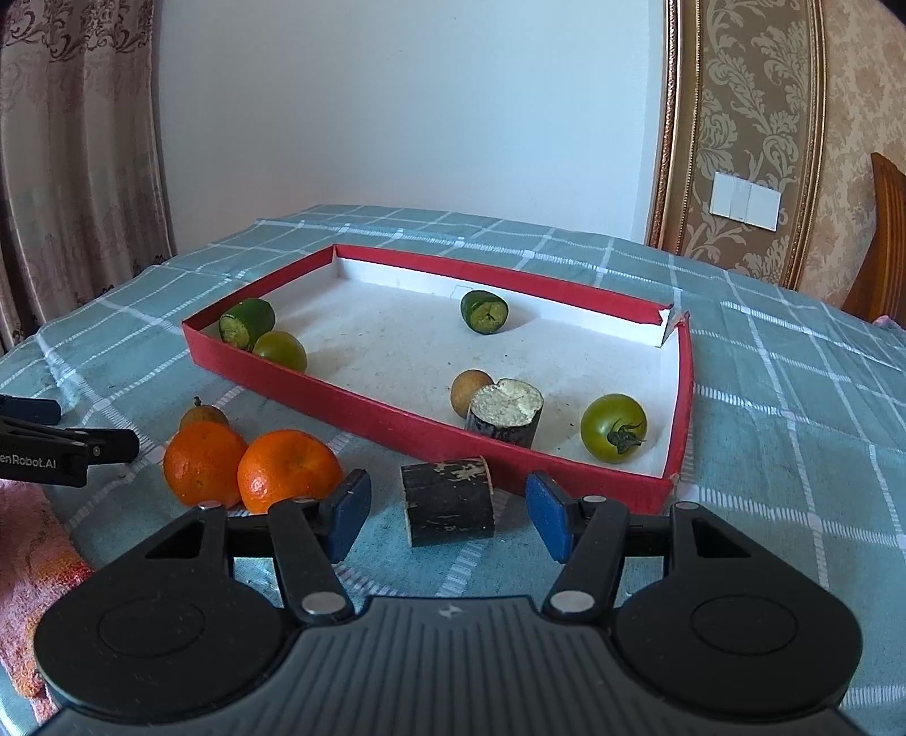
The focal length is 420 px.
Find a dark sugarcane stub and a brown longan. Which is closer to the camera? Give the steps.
Dark sugarcane stub: pixel (503, 413), depth ≈ 18.9 cm
Brown longan: pixel (469, 390), depth ≈ 21.4 cm
Depths: 18.9 < 21.4
Closer: dark sugarcane stub
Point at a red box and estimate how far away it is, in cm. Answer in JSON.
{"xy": [362, 405], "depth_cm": 19.3}
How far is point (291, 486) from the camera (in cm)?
14.8
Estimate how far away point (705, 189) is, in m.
0.649
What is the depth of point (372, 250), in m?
0.374
